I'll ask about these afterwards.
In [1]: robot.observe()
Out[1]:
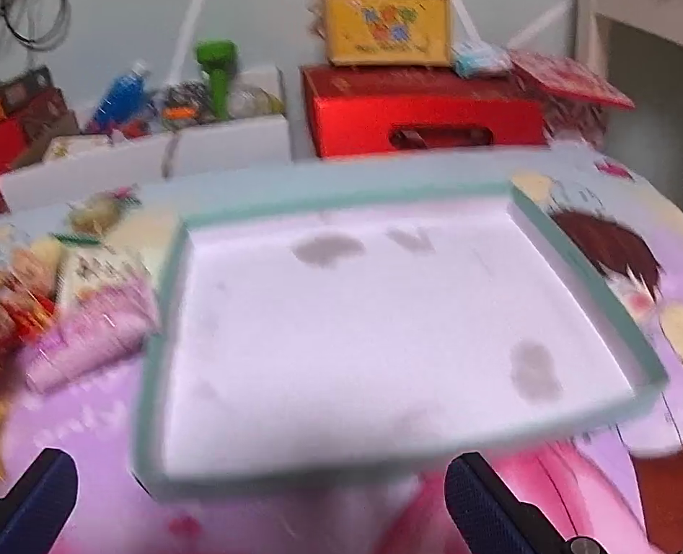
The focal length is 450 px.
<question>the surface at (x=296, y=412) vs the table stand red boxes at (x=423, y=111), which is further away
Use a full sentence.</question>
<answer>Seen from the camera, of the surface at (x=296, y=412) and the table stand red boxes at (x=423, y=111) the further one is the table stand red boxes at (x=423, y=111).</answer>
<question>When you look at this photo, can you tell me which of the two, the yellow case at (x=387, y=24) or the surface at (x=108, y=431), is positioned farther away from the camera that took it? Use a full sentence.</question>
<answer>As for the yellow case at (x=387, y=24) and the surface at (x=108, y=431), the farther away is the yellow case at (x=387, y=24).</answer>
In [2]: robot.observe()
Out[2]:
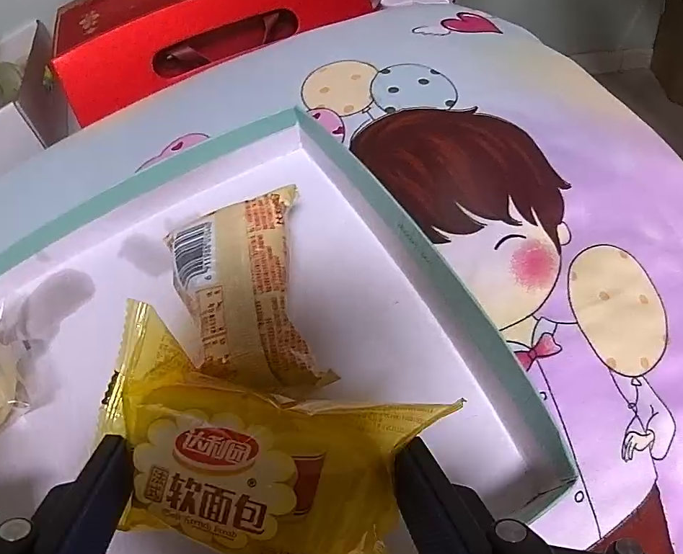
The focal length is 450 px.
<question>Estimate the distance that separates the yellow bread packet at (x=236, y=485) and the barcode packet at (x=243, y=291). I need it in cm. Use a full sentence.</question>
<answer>In the real scene, the yellow bread packet at (x=236, y=485) and the barcode packet at (x=243, y=291) are separated by 7.8 cm, point to point.</answer>
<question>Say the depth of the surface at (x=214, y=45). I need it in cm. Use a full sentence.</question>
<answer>Relative to the camera, the surface at (x=214, y=45) sits at a depth of 38.7 cm.</answer>
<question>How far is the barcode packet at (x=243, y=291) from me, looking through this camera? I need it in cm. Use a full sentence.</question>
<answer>Relative to the camera, the barcode packet at (x=243, y=291) sits at a depth of 15.7 cm.</answer>
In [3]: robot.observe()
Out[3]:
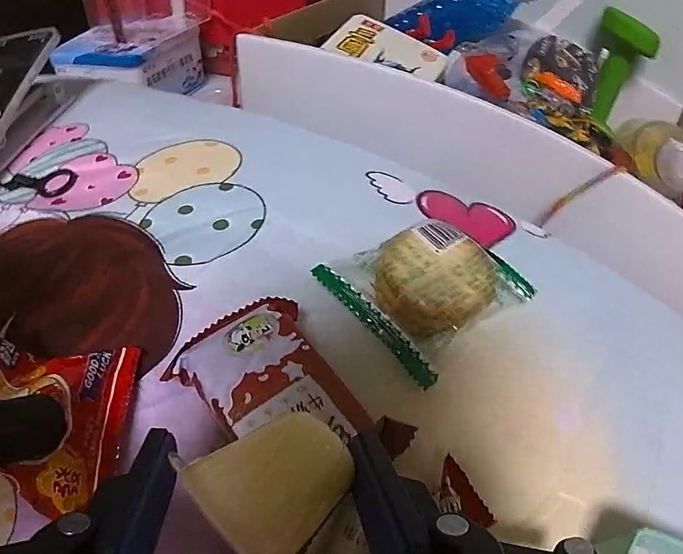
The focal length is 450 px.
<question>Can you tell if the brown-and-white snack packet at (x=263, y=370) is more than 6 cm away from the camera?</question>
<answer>Yes.</answer>
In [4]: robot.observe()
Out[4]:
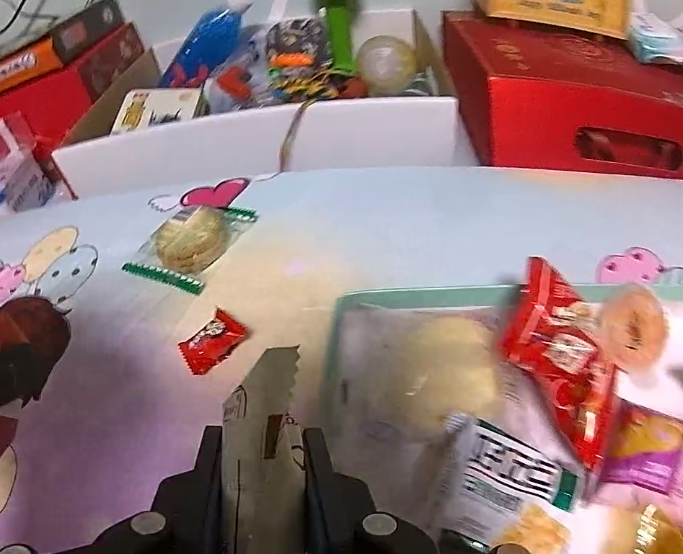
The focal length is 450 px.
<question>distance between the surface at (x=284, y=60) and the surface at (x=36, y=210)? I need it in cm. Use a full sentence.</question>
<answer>Measured in 3D, the distance from the surface at (x=284, y=60) to the surface at (x=36, y=210) is 35.4 cm.</answer>
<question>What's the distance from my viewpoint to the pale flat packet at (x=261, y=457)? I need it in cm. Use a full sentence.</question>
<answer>The pale flat packet at (x=261, y=457) sits 8.9 cm from the camera.</answer>
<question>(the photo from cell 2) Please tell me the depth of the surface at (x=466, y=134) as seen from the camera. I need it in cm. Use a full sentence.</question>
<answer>The surface at (x=466, y=134) has a depth from the camera of 24.6 cm.</answer>
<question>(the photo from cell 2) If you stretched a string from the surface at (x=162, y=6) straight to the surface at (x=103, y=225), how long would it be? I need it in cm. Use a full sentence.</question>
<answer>The vector from the surface at (x=162, y=6) to the surface at (x=103, y=225) has a length of 26.8 cm.</answer>
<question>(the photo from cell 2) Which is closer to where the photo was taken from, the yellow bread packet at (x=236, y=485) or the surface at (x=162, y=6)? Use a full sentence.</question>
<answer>Between the yellow bread packet at (x=236, y=485) and the surface at (x=162, y=6), the lens is nearest to the yellow bread packet at (x=236, y=485).</answer>
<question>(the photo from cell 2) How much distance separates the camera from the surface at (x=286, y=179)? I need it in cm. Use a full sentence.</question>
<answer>Seen from the camera, the surface at (x=286, y=179) lies at a depth of 24.8 cm.</answer>
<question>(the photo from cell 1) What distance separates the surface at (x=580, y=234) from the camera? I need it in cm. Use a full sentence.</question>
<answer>The camera sees the surface at (x=580, y=234) at a depth of 35.3 cm.</answer>
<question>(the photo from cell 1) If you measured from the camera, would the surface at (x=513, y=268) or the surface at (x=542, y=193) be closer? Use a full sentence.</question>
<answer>When the surface at (x=513, y=268) and the surface at (x=542, y=193) are compared by distance to the camera, the closer is the surface at (x=513, y=268).</answer>
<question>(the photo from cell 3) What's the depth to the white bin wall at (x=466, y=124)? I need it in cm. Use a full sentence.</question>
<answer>The camera is separated from the white bin wall at (x=466, y=124) by 26.5 cm.</answer>
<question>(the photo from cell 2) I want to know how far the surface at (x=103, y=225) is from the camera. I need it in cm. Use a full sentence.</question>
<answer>Relative to the camera, the surface at (x=103, y=225) sits at a depth of 23.0 cm.</answer>
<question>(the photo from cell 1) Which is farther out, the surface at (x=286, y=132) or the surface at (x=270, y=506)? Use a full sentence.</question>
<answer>Seen from the camera, of the surface at (x=286, y=132) and the surface at (x=270, y=506) the further one is the surface at (x=286, y=132).</answer>
